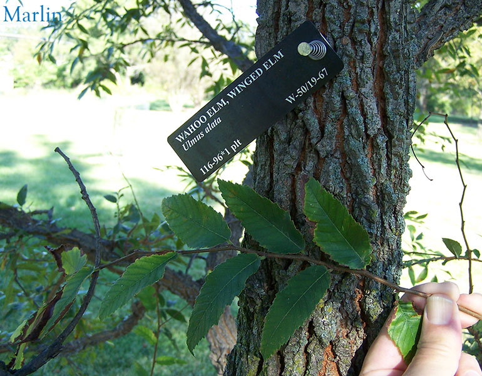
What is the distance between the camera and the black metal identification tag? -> 13.4 in
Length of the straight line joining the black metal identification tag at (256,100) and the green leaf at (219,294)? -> 3.9 in
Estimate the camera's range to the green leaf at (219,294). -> 12.4 in
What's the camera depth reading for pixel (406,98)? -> 13.2 in
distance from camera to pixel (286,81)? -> 13.3 in
